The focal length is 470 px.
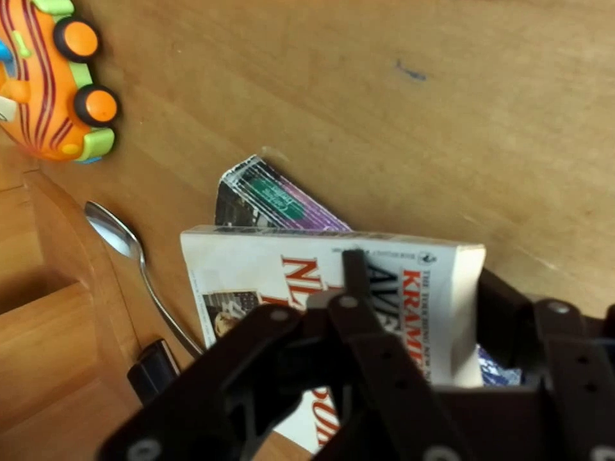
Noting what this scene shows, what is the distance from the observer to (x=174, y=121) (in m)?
0.31

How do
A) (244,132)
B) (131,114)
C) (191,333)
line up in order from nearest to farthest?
(244,132)
(131,114)
(191,333)

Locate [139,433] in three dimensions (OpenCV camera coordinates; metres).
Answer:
(-0.029, 0.035, 0.083)

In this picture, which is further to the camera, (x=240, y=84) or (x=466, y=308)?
(x=240, y=84)

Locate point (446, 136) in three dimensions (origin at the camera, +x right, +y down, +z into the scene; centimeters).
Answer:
(5.5, -3.7, 18.6)

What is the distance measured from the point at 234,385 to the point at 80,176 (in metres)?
0.40

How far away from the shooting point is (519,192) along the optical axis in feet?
0.57

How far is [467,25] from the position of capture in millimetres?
166

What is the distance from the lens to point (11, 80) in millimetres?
305

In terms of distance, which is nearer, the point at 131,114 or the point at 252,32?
the point at 252,32

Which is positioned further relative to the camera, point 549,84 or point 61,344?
point 61,344

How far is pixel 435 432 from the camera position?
0.07 metres

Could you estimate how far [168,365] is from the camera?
1.397 ft

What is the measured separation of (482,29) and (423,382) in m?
0.13

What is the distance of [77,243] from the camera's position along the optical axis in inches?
17.52

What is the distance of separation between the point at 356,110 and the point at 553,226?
9.5 cm

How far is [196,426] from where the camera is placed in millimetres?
84

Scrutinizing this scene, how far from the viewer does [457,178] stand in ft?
0.62

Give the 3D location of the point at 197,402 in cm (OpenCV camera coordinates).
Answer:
(-2.1, 3.3, 9.0)

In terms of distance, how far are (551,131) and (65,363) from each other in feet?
1.65

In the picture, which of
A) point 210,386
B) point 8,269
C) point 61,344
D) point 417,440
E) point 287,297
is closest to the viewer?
point 417,440

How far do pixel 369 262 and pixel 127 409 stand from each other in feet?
1.53

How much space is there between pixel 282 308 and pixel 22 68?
0.29 m
